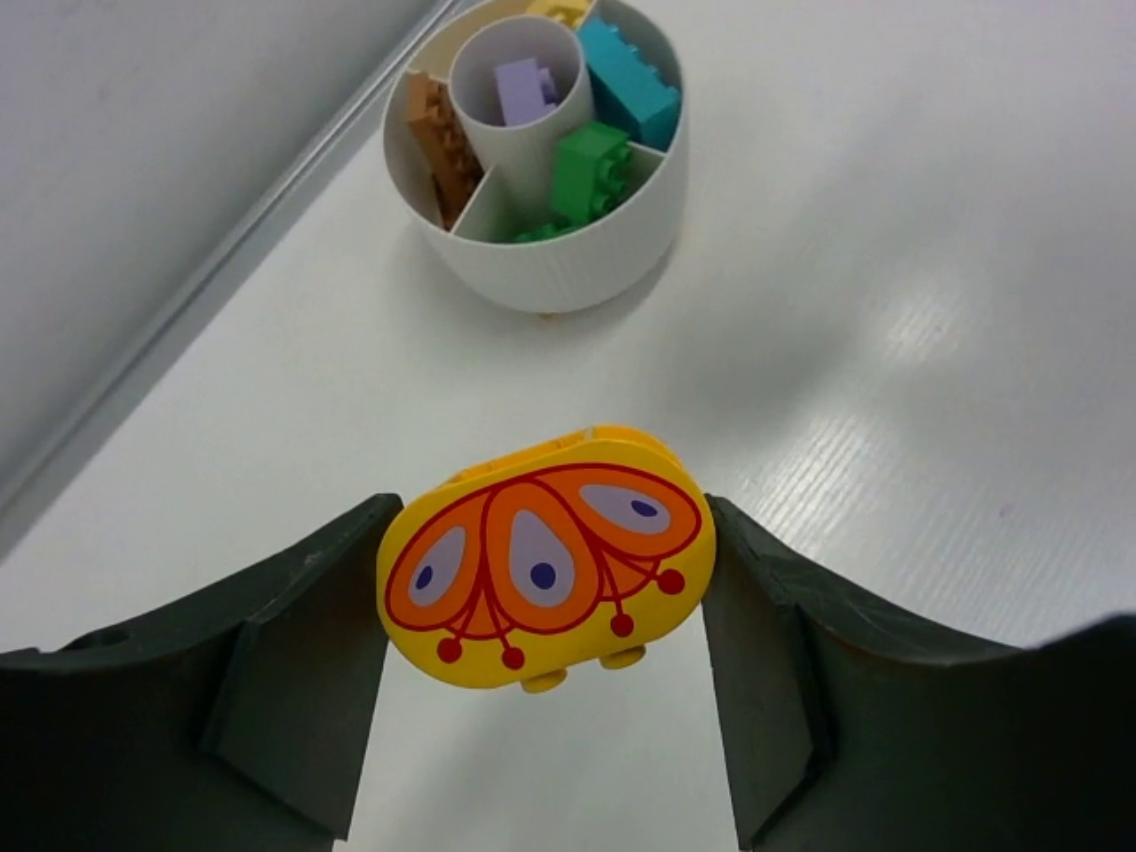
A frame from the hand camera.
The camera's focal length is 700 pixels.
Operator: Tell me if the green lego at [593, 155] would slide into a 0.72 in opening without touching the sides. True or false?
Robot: False
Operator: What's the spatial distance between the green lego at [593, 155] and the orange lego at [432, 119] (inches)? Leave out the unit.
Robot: 3.5
